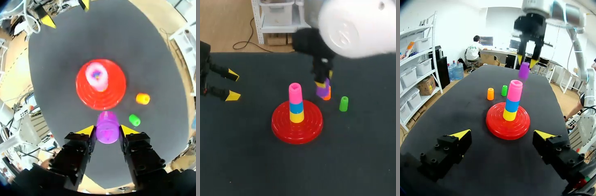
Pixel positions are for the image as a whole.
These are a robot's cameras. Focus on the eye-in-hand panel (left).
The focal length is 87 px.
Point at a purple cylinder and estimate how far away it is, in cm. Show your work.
Pixel: (107, 127)
Edge pixels: (96, 127), (119, 127)
Size in pixels = 119 - 96 = 23 px
True size ~ 2.9 cm
Depth = focal length * true size / size in pixels = 87 * 2.9 / 23 = 11.0 cm
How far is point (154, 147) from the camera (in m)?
0.328
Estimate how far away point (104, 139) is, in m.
0.100
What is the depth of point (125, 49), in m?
0.293
